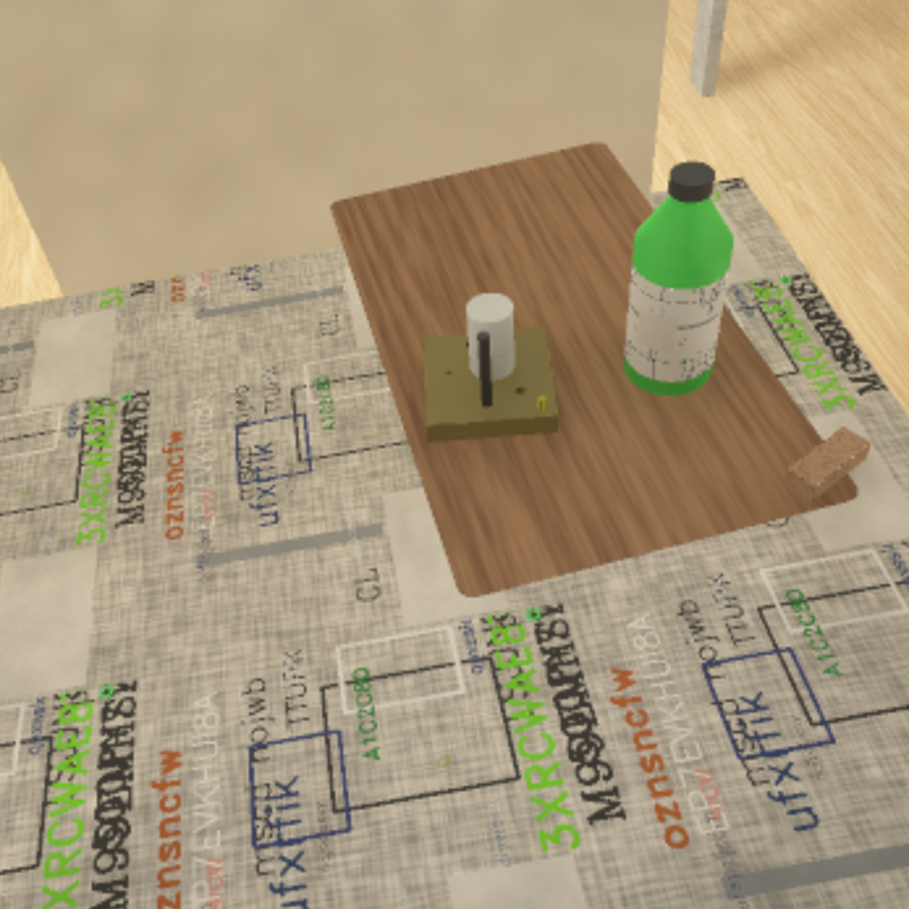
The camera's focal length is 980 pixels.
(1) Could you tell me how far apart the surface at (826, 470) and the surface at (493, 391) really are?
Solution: Roughly 24.8cm
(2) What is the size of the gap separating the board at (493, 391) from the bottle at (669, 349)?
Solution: Roughly 6.0cm
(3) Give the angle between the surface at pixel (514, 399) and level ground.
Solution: Roughly 1°
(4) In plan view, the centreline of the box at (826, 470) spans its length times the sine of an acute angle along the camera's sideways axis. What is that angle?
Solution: Roughly 55°
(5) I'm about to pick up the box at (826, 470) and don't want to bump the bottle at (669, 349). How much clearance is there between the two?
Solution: Roughly 10.7cm
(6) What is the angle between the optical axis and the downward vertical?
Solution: Roughly 43°
